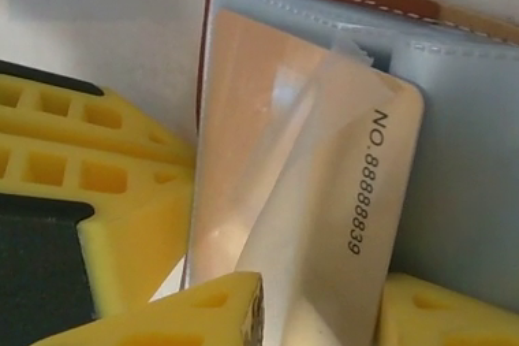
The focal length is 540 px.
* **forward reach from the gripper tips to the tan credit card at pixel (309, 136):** 0.8 centimetres
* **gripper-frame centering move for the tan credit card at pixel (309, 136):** left 0.2 centimetres / up 2.8 centimetres
